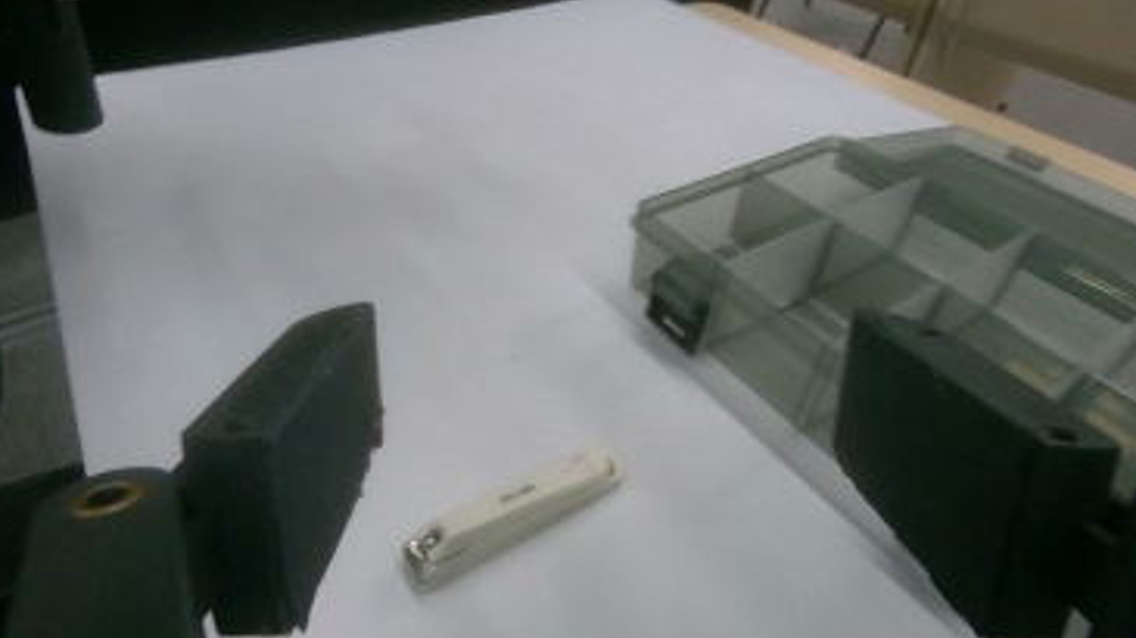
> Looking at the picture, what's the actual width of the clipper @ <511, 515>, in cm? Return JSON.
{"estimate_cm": 1.6}
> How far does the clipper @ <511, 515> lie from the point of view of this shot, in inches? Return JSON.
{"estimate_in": 7.8}
